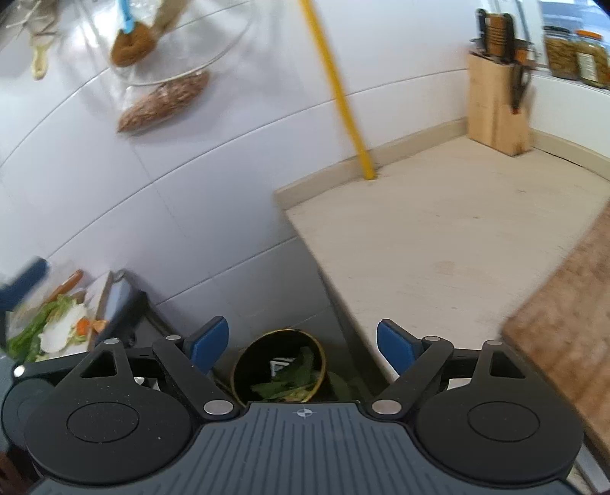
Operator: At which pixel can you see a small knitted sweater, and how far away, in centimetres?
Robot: I can't see the small knitted sweater here.
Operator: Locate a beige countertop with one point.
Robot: [438, 236]
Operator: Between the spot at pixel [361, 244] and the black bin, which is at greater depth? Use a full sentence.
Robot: For the spot at pixel [361, 244] versus the black bin, the deeper object is the black bin.
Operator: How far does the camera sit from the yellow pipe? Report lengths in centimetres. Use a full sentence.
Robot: The yellow pipe has a depth from the camera of 47.4 centimeters.
